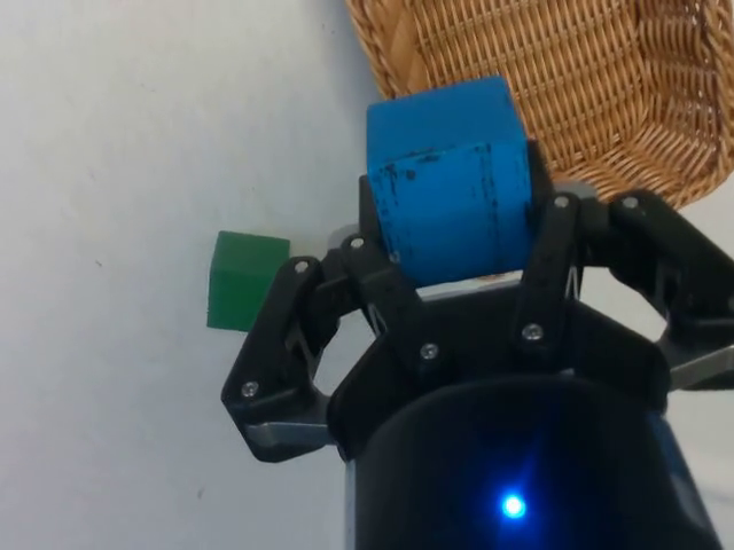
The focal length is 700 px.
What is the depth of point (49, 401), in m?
0.563
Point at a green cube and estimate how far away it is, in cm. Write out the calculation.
Location: (248, 260)
Edge pixels: (239, 330), (253, 234)
Size in the image = √((253 - 239)² + (330 - 234)²) = 97 px
Physical size ≈ 6.7 cm
Depth = focal length · physical size / size in the image = 700 · 6.7 / 97 = 48.4 cm
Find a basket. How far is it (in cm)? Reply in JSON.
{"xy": [623, 83], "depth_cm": 43.2}
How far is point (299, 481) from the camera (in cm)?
63.1
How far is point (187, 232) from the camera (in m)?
0.486
